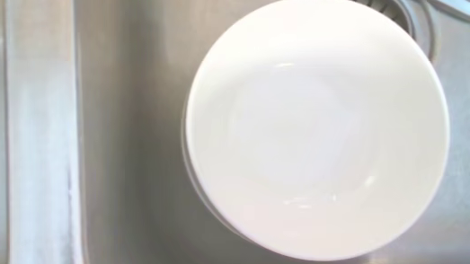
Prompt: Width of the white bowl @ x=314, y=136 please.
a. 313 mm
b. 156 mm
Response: b

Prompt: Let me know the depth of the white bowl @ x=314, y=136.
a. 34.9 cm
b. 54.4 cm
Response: a

